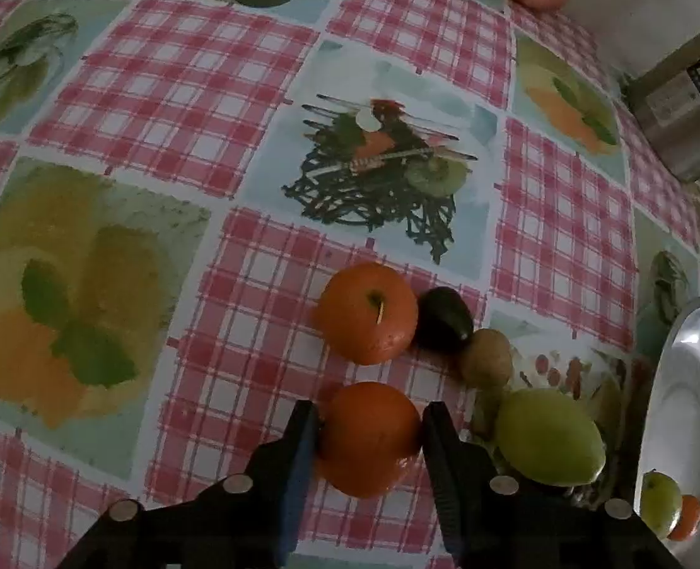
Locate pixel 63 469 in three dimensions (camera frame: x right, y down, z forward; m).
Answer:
(-0.114, 0.070, 0.109)

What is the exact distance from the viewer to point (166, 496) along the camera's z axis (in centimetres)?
11.8

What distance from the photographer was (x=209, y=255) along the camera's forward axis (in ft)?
0.48

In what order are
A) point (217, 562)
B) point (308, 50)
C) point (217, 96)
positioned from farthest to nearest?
point (308, 50)
point (217, 96)
point (217, 562)

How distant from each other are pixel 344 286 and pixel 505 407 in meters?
0.09

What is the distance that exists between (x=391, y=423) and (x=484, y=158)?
154 mm

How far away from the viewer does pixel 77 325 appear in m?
0.13

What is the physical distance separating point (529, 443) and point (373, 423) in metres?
0.07

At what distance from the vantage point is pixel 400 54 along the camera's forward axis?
0.664ft

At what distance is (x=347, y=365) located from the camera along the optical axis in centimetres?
15.1

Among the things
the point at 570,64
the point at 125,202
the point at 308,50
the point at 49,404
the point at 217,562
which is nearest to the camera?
the point at 217,562

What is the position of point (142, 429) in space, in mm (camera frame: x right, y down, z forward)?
(-79, 53, 123)

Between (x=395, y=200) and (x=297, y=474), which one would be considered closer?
(x=297, y=474)

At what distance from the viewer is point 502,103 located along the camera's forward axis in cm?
21.5

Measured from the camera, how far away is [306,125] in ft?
0.57

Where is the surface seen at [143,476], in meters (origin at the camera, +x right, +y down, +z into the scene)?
(-0.079, 0.071, 0.118)

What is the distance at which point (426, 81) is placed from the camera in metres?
0.20

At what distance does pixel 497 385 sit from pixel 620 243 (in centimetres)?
15.6

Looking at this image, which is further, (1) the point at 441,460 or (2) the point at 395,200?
(2) the point at 395,200

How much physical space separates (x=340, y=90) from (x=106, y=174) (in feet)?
0.40

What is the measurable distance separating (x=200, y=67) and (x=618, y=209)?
0.921 feet

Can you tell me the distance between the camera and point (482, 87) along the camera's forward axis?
0.21m

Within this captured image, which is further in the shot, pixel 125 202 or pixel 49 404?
pixel 125 202
